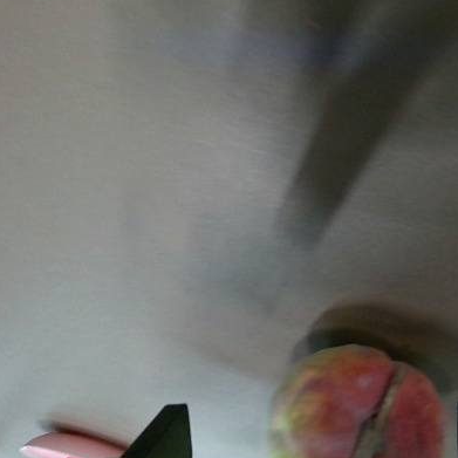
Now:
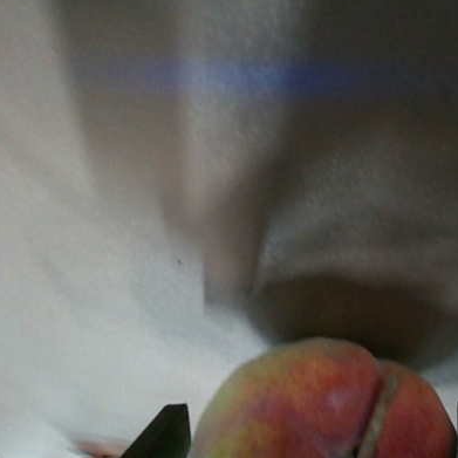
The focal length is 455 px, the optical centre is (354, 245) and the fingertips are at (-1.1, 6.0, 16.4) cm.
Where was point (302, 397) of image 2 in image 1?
[340, 379]
